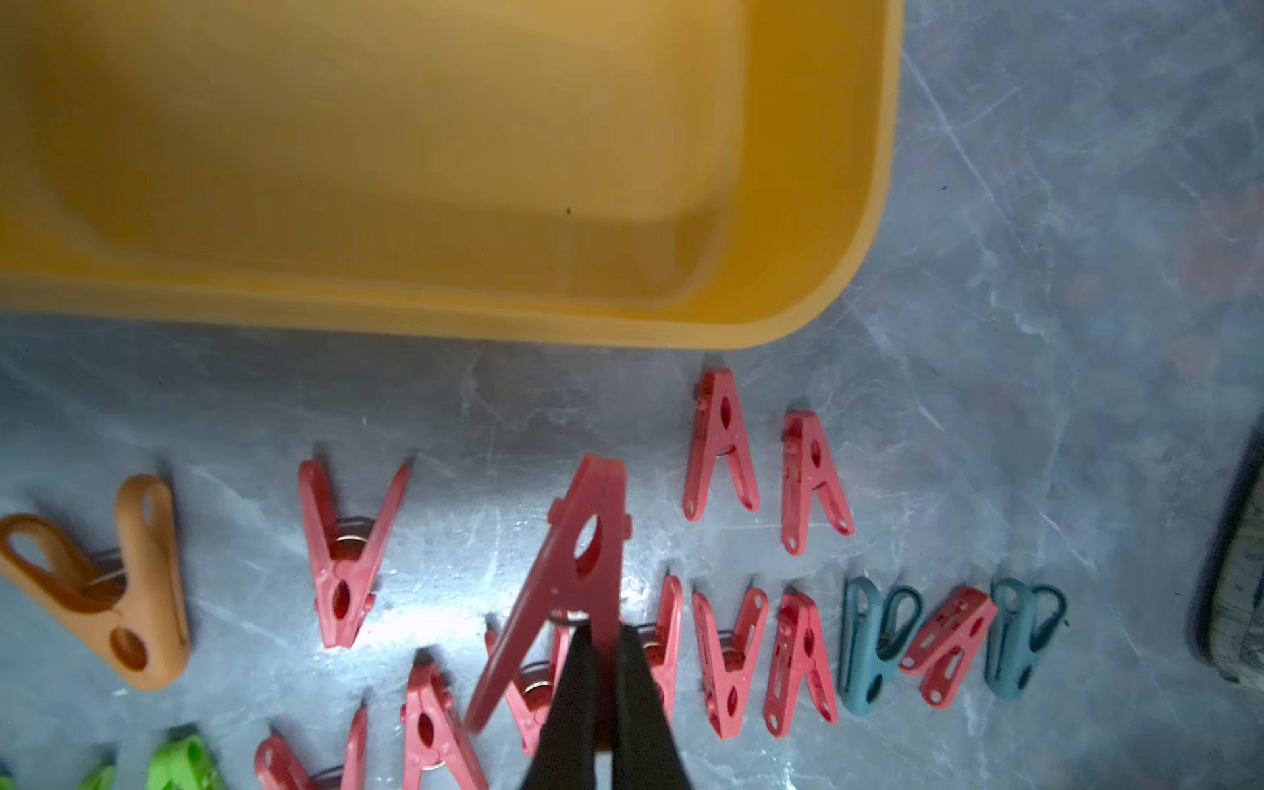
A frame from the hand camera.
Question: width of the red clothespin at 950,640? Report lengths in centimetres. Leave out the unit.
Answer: 2.8

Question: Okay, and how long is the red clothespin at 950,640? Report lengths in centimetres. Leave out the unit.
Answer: 5.5

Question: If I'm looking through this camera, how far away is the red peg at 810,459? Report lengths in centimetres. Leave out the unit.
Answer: 18.5

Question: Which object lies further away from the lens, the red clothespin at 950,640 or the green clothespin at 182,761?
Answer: red clothespin

